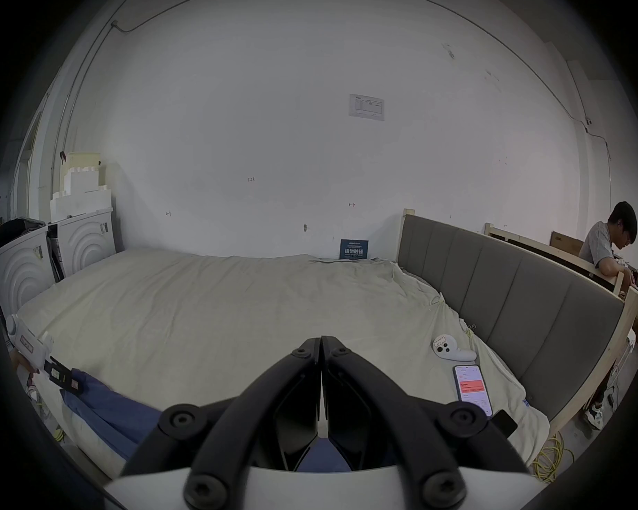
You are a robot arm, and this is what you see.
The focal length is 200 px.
Estimate, in the real 3D scene, the distance from pixel (x=377, y=246) to pixel (x=418, y=228).

35.0 centimetres

Estimate, in the real 3D scene, the distance from pixel (x=165, y=212) to pixel (x=382, y=369).

152.3 centimetres

Estimate, in the real 3D scene, the distance from pixel (x=387, y=299) to pixel (x=189, y=268).

95.8 centimetres

Depth reading at pixel (x=189, y=180)?

105.1 centimetres

Report the depth value at pixel (x=189, y=268).

88.7 centimetres

I want to know how far pixel (x=377, y=246) is from the camera.

122.6 centimetres

What's the depth to pixel (x=165, y=212)?

109.9 centimetres

